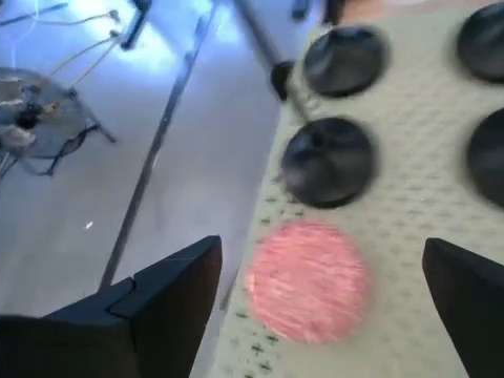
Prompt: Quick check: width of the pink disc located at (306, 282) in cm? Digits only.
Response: 6

